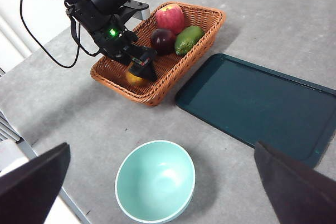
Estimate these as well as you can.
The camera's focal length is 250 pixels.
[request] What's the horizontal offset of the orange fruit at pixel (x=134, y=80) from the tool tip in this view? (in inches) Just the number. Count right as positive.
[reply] -2.3
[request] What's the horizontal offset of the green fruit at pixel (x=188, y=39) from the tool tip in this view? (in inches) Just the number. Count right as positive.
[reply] 2.2
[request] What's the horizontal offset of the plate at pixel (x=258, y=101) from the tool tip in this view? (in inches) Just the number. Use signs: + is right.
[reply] 6.9
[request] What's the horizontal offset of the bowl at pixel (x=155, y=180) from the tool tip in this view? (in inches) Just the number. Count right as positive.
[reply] -0.5
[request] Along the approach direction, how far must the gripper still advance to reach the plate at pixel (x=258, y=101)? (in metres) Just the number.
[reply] 0.315
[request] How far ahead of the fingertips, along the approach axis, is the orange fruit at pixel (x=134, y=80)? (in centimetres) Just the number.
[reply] 40.6
